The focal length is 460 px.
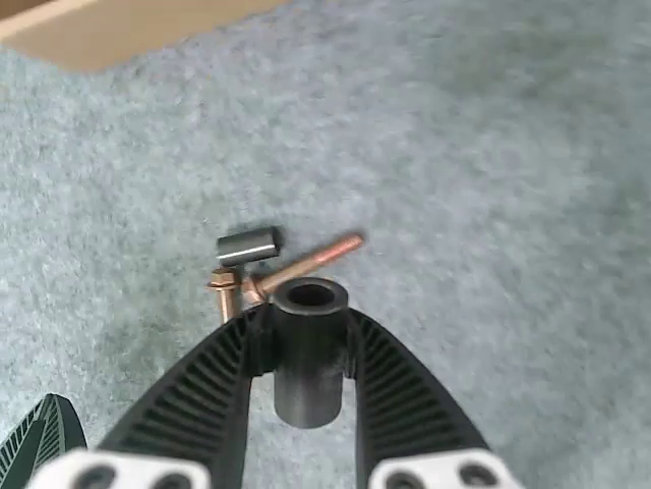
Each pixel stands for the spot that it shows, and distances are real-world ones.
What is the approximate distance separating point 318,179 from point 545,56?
0.447ft

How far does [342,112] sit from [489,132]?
8.2 cm

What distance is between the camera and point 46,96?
283 mm

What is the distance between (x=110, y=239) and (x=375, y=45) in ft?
0.653

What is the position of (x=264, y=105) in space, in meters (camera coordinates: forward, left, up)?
(0.265, 0.041, 0.080)

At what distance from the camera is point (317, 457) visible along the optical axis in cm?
29.2

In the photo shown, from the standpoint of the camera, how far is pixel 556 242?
25.3 centimetres

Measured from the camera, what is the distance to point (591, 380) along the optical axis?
10.27 inches

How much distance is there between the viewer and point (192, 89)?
0.270m

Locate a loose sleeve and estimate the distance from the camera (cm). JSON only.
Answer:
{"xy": [250, 247], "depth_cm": 26.1}

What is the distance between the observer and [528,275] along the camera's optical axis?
0.258 m

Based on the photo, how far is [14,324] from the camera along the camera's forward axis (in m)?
0.309

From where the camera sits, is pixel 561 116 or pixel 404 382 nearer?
pixel 404 382

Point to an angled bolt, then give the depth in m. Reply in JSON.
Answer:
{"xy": [304, 263], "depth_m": 0.264}

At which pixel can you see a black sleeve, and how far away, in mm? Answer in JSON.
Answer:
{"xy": [308, 352], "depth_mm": 110}

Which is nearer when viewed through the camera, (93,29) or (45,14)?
(45,14)

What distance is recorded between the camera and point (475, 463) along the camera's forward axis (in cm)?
7.7

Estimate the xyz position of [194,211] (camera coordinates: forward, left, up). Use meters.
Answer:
(0.280, 0.086, 0.020)

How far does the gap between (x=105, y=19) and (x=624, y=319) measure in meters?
0.313

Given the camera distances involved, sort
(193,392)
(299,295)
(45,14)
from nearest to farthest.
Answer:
(193,392) < (299,295) < (45,14)
